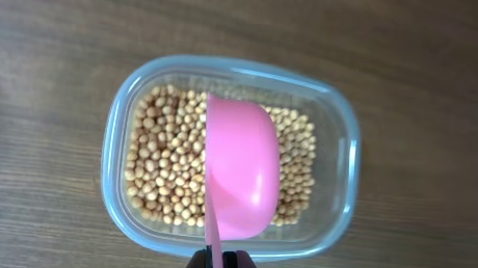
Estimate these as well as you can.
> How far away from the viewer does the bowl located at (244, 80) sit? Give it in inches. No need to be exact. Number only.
8
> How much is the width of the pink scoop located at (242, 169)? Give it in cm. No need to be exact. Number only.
3
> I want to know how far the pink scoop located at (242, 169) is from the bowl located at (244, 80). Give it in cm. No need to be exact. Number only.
9
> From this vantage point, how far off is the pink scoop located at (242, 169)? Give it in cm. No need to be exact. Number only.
14
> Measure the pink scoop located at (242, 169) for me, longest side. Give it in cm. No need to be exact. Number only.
6
